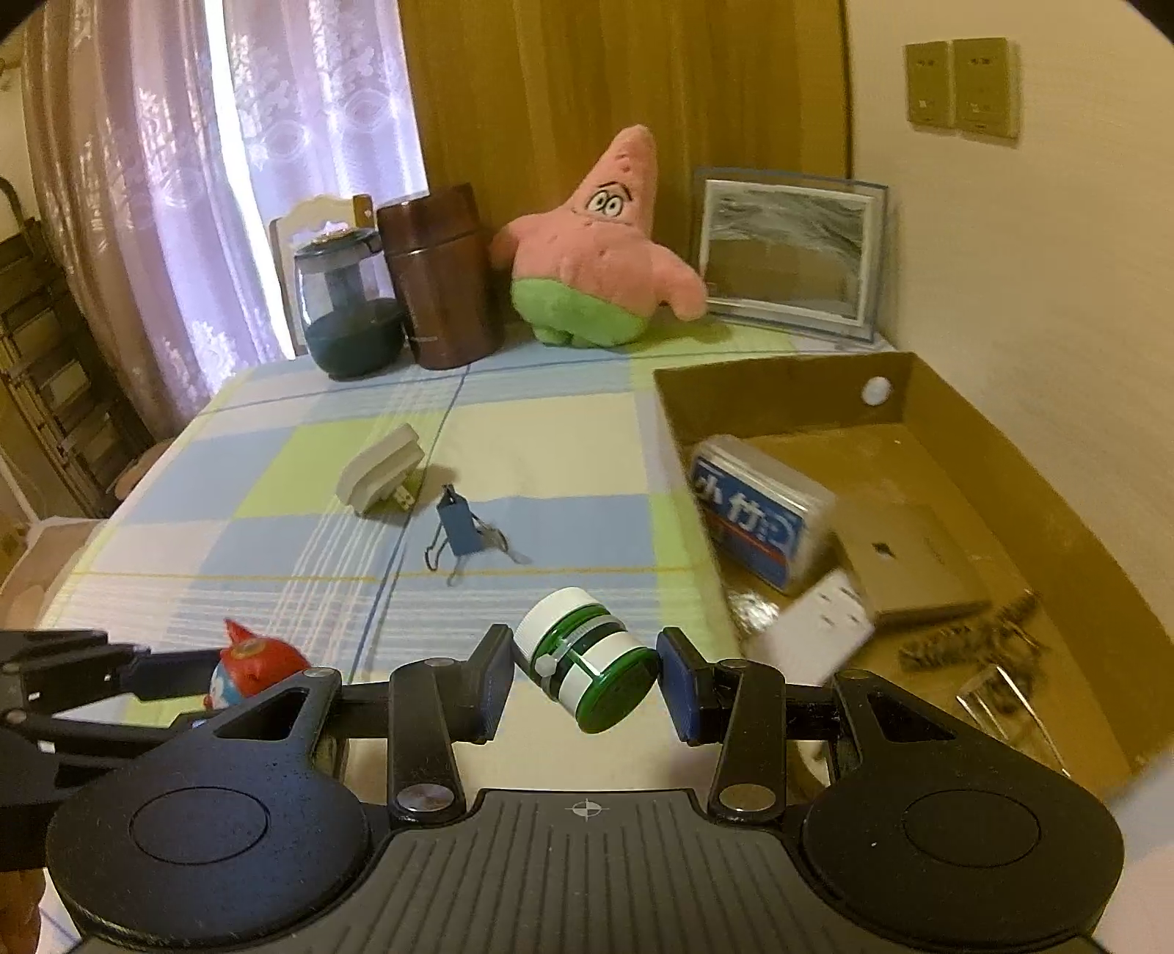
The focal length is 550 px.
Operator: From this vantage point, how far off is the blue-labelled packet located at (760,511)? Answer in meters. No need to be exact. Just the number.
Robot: 0.27
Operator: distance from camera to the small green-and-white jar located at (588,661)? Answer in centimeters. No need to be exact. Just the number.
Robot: 12
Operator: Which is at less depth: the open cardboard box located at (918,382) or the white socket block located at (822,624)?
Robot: white socket block
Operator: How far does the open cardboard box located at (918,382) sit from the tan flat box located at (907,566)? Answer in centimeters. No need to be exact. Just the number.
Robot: 18
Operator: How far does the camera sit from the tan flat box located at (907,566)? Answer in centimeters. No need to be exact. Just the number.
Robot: 26
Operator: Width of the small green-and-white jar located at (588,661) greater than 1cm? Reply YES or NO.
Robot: YES.
